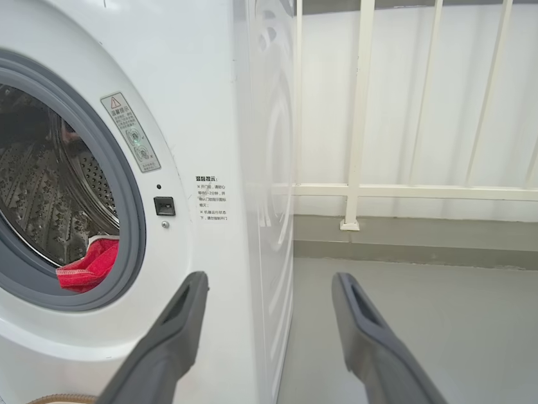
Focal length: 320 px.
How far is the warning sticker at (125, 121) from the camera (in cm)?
30.1
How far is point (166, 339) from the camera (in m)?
0.07
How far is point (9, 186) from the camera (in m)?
0.54
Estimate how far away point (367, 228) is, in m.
1.17
